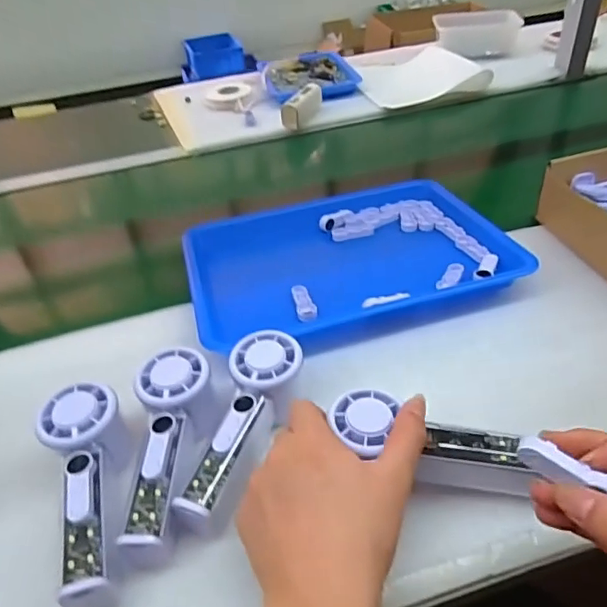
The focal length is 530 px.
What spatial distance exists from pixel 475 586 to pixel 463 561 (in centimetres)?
1.5

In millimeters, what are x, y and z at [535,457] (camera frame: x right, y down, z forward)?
(120, 80, 272)

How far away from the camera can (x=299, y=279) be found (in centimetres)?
63.0

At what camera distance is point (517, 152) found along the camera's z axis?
1.106 m

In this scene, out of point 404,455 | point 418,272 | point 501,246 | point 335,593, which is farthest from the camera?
point 418,272

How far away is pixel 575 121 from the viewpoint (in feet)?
3.484

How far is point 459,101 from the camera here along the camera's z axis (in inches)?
38.25

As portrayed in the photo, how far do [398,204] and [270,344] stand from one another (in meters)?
0.335

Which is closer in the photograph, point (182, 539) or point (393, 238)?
point (182, 539)

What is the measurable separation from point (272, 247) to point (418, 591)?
410 millimetres

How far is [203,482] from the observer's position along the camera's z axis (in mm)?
357

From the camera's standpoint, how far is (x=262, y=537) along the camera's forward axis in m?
0.304

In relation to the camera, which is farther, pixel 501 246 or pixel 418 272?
pixel 418 272

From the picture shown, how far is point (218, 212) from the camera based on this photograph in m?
0.925

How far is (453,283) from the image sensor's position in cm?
53.4

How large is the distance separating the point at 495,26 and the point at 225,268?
85.0cm

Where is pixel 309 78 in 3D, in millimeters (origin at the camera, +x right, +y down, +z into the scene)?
(12, -450, 1053)

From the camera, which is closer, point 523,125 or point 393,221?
point 393,221

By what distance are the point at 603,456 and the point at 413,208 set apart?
1.462 ft

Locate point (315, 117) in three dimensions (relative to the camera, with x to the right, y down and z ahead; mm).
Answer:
(20, -315, 892)

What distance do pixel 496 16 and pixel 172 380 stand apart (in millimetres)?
1075

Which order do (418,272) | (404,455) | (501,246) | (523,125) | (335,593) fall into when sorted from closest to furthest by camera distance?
1. (335,593)
2. (404,455)
3. (501,246)
4. (418,272)
5. (523,125)

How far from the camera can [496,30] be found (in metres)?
1.075
